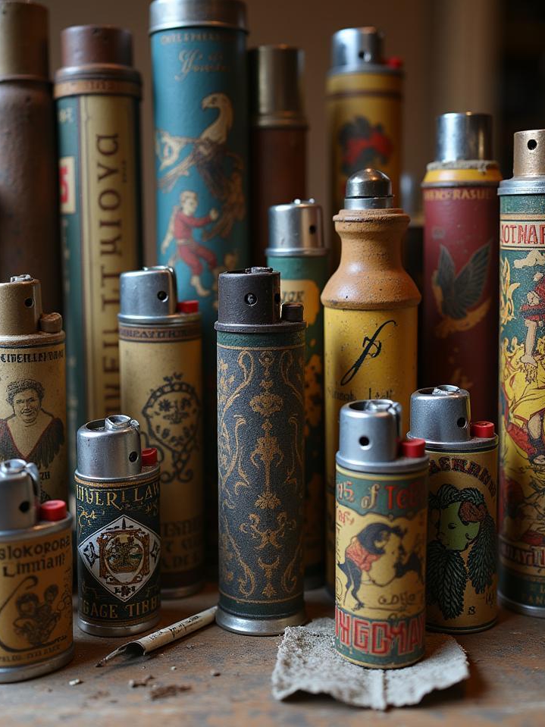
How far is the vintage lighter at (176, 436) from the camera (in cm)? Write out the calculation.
Edge pixels: (158, 265), (164, 597)
Physical span ≈ 11.6 cm
Span in pixels = √((164 − 158)² + (597 − 265)²) = 332 px
Focal length ≈ 1100 px
Distance = focal length × physical span / span in pixels = 1100 × 11.6 / 332 = 38.4 cm
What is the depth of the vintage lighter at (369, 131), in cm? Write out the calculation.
Edge pixels: (338, 29), (336, 213)
Physical span ≈ 7.3 cm
Span in pixels = √((338 − 336)² + (213 − 29)²) = 184 px
Distance = focal length × physical span / span in pixels = 1100 × 7.3 / 184 = 43.6 cm
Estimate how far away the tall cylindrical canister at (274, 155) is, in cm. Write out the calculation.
Edge pixels: (262, 46), (263, 264)
Physical span ≈ 8.4 cm
Span in pixels = √((263 − 262)² + (264 − 46)²) = 218 px
Distance = focal length × physical span / span in pixels = 1100 × 8.4 / 218 = 42.4 cm
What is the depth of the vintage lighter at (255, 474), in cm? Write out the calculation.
Edge pixels: (259, 266), (259, 637)
Physical span ≈ 11.8 cm
Span in pixels = 637 − 266 = 371 px
Distance = focal length × physical span / span in pixels = 1100 × 11.8 / 371 = 35.0 cm
